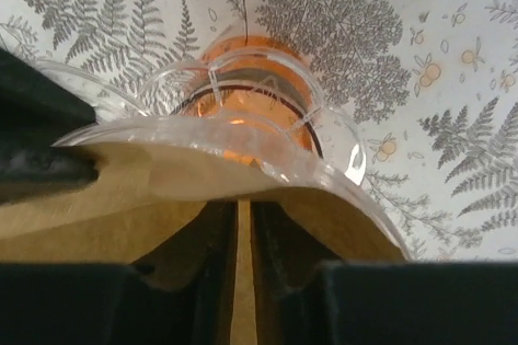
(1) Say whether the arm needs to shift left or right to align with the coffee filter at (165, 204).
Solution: left
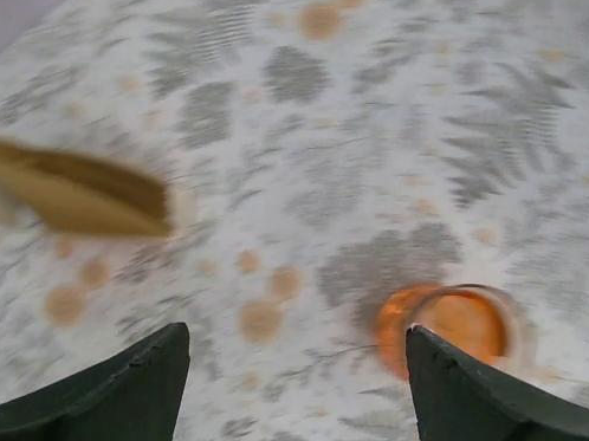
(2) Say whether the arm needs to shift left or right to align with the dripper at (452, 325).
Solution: right
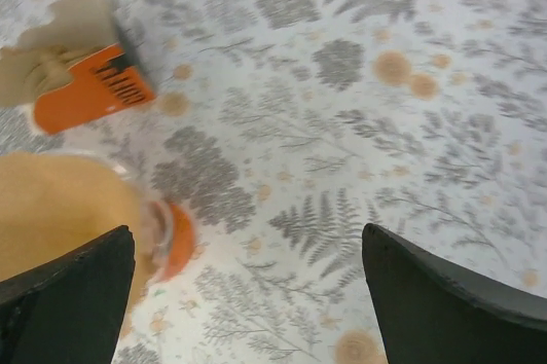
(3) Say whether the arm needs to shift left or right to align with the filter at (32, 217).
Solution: left
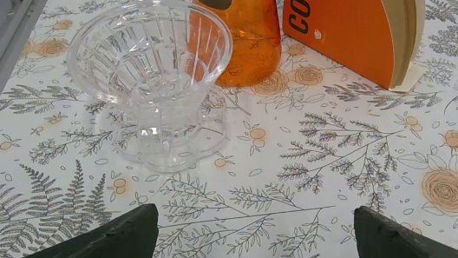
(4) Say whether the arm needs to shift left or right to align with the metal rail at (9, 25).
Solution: left
